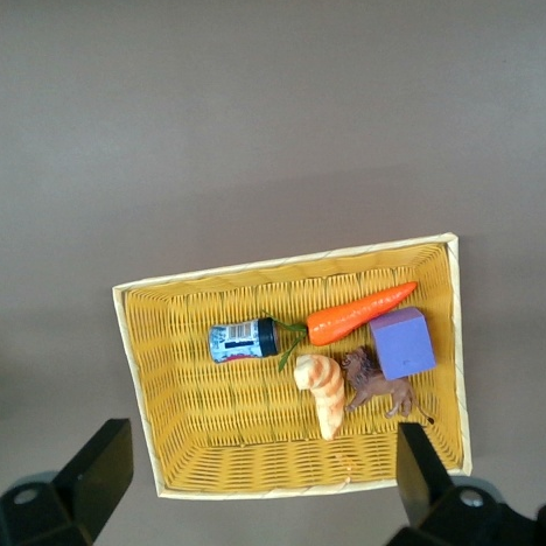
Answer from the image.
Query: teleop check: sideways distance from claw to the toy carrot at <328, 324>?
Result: right 48mm
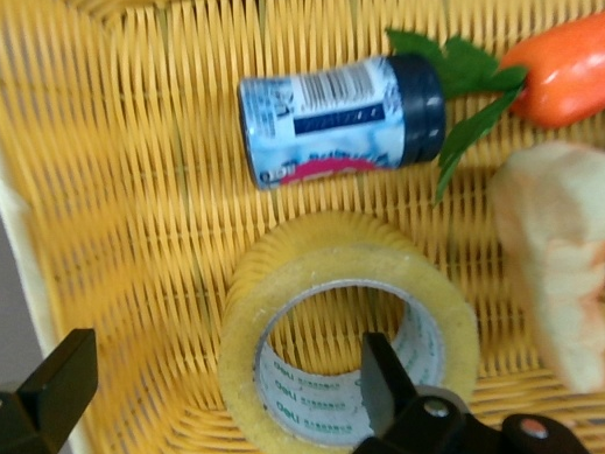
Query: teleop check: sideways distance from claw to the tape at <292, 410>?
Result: right 25mm
